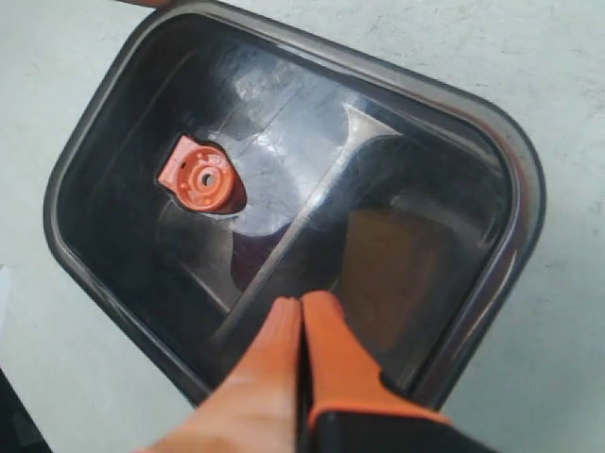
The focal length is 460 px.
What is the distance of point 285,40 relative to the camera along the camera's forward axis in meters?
0.203

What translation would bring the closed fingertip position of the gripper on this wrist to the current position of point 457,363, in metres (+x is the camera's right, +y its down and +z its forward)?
(0.046, 0.014, 0.022)

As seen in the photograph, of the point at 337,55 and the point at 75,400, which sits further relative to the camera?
the point at 75,400

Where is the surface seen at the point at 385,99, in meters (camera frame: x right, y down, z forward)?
(0.033, -0.043, 0.185)

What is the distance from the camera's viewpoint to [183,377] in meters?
0.189

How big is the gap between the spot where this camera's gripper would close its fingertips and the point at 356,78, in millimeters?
110

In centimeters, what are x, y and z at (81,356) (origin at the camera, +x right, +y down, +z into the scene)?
(-14.7, 10.0, 31.5)

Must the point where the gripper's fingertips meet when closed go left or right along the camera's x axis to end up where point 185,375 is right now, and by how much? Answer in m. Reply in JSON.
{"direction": "left", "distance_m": 0.048}

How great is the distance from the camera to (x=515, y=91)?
0.234 m

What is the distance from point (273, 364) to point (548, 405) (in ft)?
0.544

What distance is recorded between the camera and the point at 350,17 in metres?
0.289

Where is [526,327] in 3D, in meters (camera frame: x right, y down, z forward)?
(0.099, 0.053, 0.207)

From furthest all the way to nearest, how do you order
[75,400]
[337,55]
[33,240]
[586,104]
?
[33,240]
[75,400]
[586,104]
[337,55]

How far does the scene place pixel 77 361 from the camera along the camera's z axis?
315mm

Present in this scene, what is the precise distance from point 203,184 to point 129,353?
0.153 m

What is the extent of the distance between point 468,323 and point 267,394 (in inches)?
3.49

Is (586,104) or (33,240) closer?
(586,104)

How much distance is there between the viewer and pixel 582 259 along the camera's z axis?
0.669ft

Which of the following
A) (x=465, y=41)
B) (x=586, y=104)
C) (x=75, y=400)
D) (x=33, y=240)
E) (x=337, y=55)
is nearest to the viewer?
(x=337, y=55)

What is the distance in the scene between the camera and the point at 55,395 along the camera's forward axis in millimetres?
316

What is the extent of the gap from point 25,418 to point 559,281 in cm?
35.7

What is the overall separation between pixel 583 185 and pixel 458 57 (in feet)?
0.303

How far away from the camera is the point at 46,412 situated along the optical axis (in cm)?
31.6

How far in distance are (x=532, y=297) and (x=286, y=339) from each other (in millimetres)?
158

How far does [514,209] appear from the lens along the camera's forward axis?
0.470 feet

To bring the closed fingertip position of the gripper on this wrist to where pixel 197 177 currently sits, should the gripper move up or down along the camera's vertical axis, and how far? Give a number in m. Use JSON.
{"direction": "up", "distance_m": 0.047}
